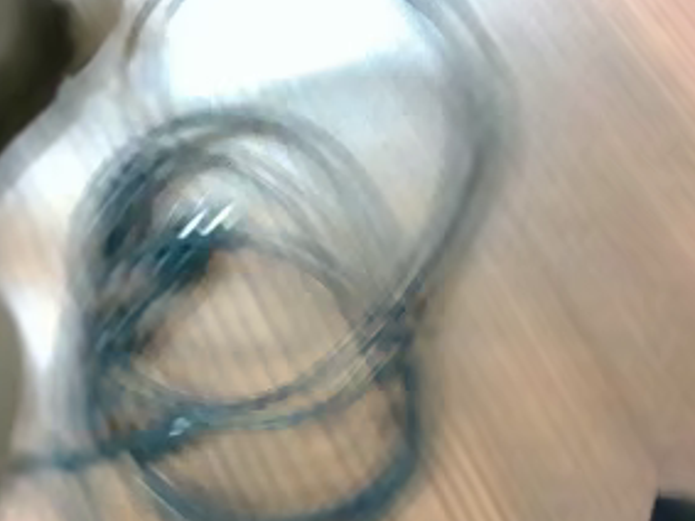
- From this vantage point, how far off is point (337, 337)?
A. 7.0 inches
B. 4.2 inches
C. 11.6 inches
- C
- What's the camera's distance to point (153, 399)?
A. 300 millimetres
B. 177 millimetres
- A
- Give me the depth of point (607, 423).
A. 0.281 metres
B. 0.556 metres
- A
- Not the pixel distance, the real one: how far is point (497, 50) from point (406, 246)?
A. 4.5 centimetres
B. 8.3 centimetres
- B
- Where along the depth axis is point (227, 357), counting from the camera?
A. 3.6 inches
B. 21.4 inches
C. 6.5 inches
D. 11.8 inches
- D
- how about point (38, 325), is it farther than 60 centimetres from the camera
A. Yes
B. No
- B
